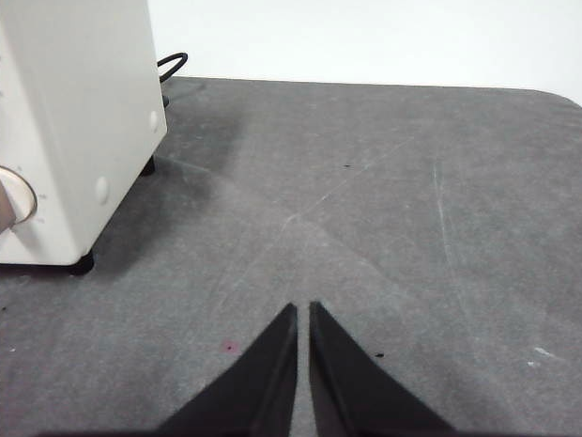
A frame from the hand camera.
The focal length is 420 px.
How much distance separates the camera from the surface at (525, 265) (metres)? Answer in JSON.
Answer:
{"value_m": 0.320}
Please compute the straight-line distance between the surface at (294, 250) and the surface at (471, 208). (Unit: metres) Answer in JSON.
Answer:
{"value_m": 0.175}
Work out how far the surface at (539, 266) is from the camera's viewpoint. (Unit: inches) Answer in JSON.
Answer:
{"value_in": 12.6}
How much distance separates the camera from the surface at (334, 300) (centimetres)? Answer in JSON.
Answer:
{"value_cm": 28.6}
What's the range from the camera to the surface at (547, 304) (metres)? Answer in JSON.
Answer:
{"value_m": 0.286}
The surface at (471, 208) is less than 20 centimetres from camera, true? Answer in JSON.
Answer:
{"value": false}
